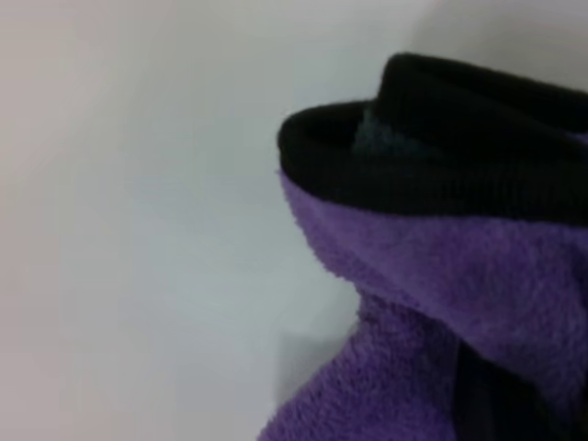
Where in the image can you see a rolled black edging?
(431, 156)

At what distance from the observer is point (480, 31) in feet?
0.445

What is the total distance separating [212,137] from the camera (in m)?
0.162

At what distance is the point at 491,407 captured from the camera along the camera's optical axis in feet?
0.306

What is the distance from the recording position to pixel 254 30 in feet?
0.497

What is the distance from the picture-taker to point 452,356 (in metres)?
0.123

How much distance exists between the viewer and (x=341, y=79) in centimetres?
14.7

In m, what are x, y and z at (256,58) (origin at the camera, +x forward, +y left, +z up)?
(0.153, 0.009, 0.046)

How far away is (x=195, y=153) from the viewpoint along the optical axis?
16.5 cm

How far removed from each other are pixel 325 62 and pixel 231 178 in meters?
0.042

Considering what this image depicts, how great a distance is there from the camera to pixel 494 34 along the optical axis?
0.442 feet

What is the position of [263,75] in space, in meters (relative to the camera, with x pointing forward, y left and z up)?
(0.153, 0.007, 0.041)

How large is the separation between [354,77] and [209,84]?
0.135ft
